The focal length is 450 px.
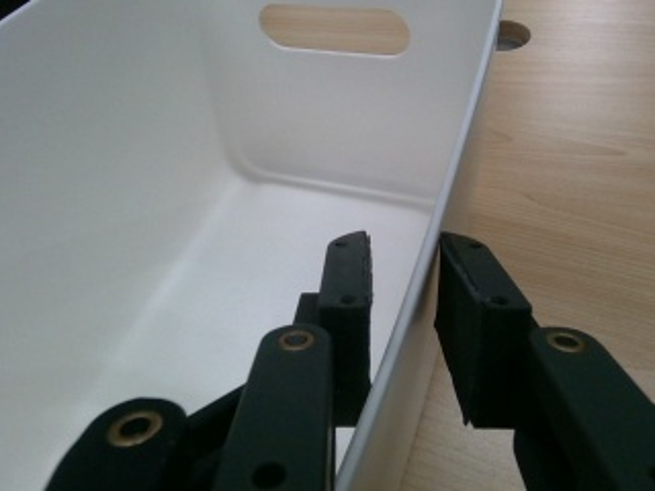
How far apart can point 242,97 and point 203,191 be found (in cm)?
6.4

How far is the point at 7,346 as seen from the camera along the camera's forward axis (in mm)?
199

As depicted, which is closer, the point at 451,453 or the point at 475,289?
the point at 475,289

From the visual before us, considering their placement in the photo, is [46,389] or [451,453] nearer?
[451,453]

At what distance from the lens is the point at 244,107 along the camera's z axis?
282mm

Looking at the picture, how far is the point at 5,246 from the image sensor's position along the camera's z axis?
7.58 inches

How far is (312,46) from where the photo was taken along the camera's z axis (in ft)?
1.357

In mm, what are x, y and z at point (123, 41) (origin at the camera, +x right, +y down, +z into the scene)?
(-97, -98, 221)

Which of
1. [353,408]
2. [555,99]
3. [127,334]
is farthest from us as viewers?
[555,99]

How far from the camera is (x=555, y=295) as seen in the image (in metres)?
0.228

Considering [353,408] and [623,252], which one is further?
[623,252]

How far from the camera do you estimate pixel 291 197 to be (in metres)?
0.298

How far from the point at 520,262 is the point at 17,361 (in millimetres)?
250

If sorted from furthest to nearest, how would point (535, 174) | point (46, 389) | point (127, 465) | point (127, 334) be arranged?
1. point (535, 174)
2. point (127, 334)
3. point (46, 389)
4. point (127, 465)

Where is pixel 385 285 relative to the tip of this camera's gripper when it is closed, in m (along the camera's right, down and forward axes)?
(0.015, 0.014, 0.138)

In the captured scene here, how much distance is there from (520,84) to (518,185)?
10.6 cm

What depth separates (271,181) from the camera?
0.309m

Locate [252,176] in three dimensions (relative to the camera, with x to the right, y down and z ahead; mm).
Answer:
(-51, -47, 311)

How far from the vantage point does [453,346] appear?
0.292 feet

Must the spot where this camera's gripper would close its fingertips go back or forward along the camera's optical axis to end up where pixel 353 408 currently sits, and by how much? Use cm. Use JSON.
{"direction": "back", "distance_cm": 3.3}

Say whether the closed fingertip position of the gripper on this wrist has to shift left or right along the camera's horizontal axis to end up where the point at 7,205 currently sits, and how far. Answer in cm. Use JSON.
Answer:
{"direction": "left", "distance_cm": 14.8}

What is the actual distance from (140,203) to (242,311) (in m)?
0.081

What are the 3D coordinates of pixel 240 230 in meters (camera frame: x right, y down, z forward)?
(-0.054, -0.010, 0.287)

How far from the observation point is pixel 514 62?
1.150 ft

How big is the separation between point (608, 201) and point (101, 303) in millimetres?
292

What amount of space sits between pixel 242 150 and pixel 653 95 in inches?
11.67

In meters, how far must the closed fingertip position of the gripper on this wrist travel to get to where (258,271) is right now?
0.165
